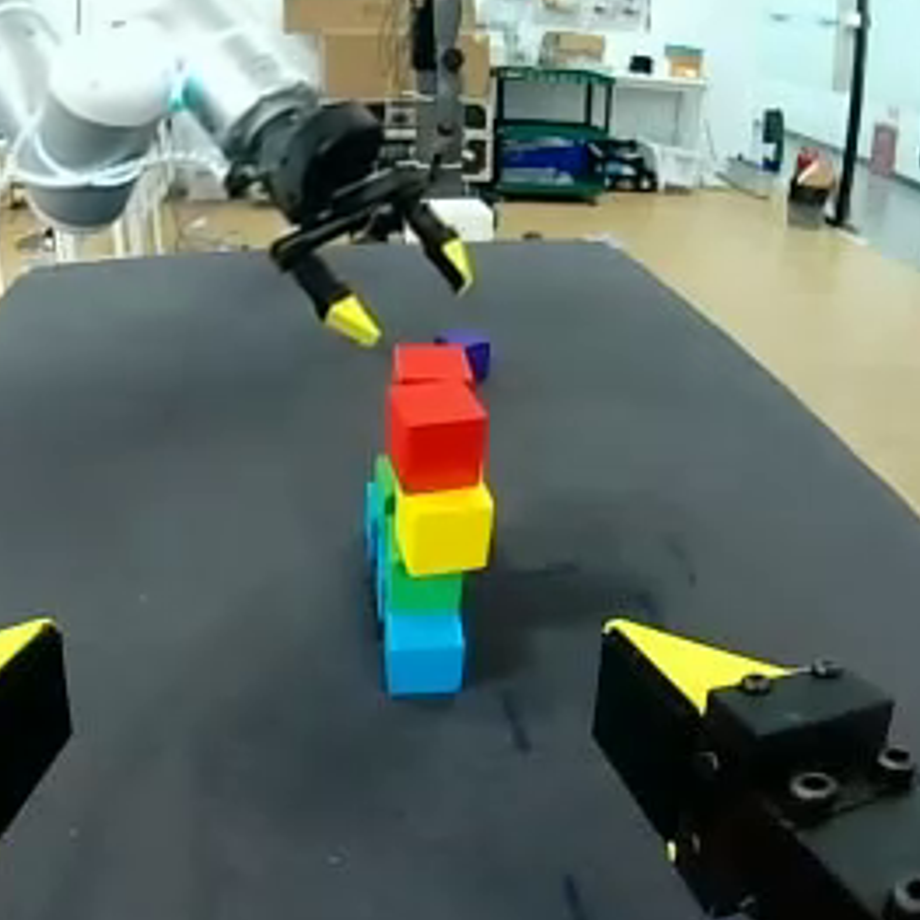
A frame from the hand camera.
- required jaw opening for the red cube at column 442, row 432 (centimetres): 3.5
